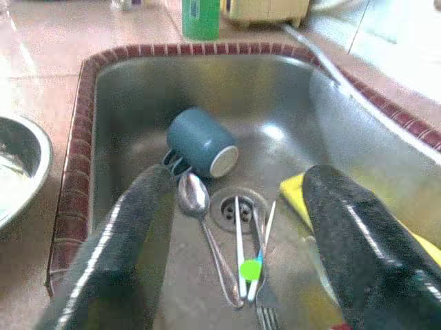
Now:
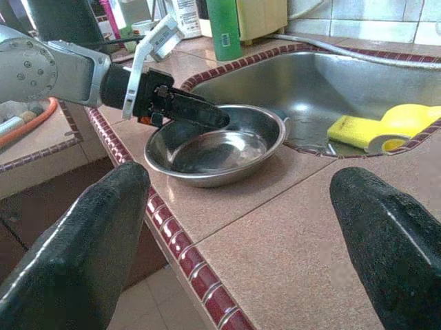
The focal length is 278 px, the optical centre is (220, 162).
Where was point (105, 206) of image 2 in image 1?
on the gripper
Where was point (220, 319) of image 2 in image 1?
out of view
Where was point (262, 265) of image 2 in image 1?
out of view
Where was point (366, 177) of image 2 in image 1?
on the gripper
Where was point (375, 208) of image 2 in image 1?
on the gripper
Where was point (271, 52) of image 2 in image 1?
[257, 47]
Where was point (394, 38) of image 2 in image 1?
[426, 90]
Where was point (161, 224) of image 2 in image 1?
out of view
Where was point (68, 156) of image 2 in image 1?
out of view
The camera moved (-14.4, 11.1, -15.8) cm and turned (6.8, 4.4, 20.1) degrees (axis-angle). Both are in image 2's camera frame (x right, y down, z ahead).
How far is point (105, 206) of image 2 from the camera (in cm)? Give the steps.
Match in image 1: it moves with the camera, so can't triangulate
Estimated depth ≈ 6.8 cm
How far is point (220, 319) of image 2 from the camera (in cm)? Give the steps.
Match in image 1: out of view, so can't triangulate
Estimated depth ≈ 16.6 cm
